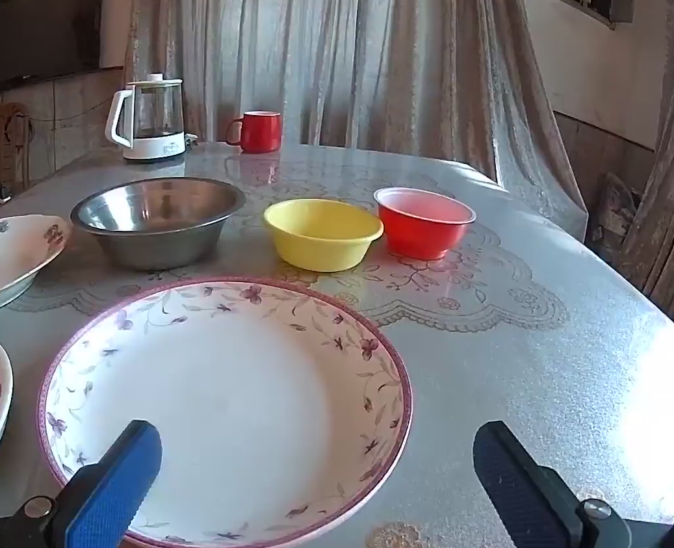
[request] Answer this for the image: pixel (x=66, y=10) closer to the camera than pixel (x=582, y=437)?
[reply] no
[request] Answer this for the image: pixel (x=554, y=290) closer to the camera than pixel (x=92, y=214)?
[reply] no
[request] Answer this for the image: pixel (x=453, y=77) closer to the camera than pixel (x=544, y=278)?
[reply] no
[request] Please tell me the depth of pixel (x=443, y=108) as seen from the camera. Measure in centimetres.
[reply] 175.2
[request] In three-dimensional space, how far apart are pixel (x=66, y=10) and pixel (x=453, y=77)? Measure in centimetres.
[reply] 202.7
